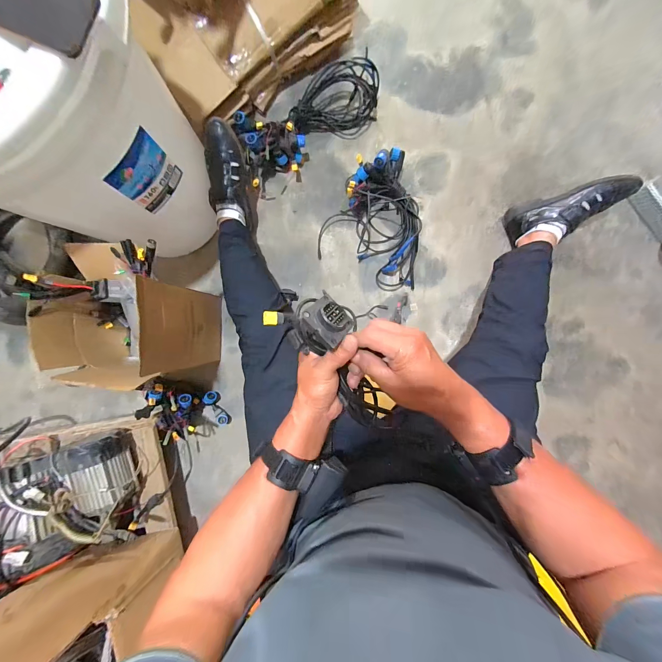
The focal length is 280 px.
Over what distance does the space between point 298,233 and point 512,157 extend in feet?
2.062

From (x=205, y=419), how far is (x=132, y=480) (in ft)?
0.688

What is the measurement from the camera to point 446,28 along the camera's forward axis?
2.713ft

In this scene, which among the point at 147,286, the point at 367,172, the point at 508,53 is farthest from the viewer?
the point at 508,53

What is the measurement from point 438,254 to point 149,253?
699 millimetres

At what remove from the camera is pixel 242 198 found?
0.736 metres

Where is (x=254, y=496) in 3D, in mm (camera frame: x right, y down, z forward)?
(-86, 186, 318)

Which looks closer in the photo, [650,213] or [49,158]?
[49,158]

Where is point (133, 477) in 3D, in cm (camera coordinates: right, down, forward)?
(-49.1, 36.4, 70.6)

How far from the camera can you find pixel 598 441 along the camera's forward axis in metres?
0.755

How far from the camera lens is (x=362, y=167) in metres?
0.730

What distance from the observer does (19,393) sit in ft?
2.811

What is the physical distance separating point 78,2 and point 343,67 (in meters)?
0.629

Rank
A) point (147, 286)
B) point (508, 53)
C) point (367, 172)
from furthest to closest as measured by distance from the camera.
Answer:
point (508, 53) > point (367, 172) > point (147, 286)

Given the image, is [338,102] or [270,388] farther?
[338,102]

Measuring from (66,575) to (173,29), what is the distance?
126.7 centimetres

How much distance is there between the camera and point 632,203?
0.755 m

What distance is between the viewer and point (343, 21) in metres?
0.773

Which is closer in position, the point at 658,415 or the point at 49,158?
the point at 49,158

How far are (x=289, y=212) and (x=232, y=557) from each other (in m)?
0.803

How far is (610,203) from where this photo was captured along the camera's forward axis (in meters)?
0.666

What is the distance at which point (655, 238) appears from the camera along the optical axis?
75.3 cm

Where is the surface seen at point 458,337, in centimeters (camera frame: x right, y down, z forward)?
(36.0, 1.8, 80.2)
